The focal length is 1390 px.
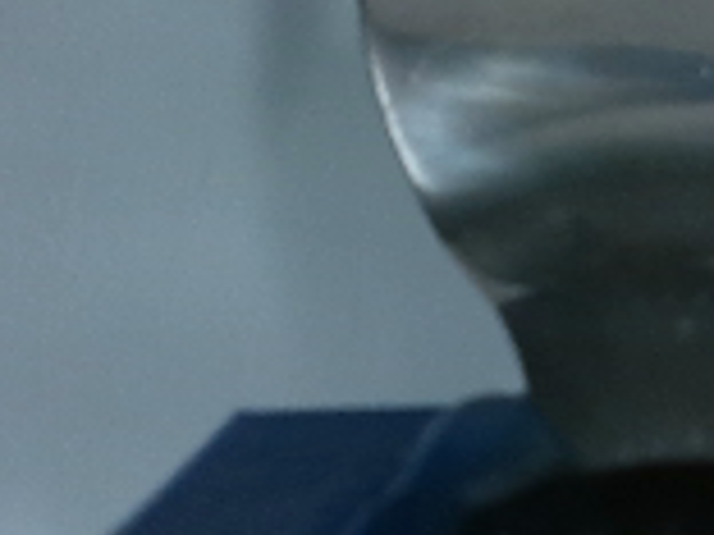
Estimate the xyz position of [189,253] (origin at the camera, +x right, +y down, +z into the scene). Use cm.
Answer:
(-1.6, -0.1, 14.2)

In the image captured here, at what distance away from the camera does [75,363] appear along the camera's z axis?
0.458ft

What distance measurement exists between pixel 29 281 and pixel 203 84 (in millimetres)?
26

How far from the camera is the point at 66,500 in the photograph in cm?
13.5

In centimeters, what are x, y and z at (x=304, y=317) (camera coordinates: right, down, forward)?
(-0.5, 0.5, 13.9)

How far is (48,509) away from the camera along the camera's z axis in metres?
0.135

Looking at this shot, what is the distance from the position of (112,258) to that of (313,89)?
2.7 cm

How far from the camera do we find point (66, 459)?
0.137m

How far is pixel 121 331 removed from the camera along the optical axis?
14.0 centimetres

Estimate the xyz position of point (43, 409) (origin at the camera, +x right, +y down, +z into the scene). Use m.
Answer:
(-0.029, 0.013, 0.138)

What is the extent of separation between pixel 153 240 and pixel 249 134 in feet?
0.047

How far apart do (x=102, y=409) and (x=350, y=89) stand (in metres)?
0.040

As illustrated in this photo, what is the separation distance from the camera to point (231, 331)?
13.9 cm

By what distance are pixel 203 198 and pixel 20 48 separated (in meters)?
0.027

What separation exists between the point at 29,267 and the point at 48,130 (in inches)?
0.58

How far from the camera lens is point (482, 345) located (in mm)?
137

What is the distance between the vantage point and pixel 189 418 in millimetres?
137

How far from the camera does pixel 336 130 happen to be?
0.477ft
